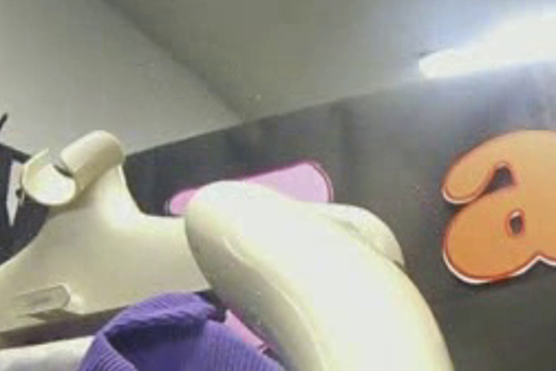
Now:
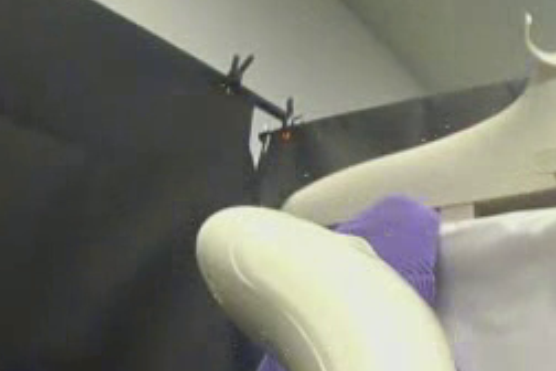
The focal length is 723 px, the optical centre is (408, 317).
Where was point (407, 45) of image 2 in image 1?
[204, 66]
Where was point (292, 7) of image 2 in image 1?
[73, 42]
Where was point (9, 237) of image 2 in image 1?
out of view
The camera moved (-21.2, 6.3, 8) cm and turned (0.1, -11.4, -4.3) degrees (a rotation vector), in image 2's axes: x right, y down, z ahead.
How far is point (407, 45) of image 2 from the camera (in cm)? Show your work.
Match in image 1: (204, 66)
Lens distortion: too large to triangulate
Estimated depth ≈ 313.1 cm
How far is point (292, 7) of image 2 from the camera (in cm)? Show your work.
Match in image 1: (73, 42)
Lens distortion: too large to triangulate
Estimated depth ≈ 240.0 cm
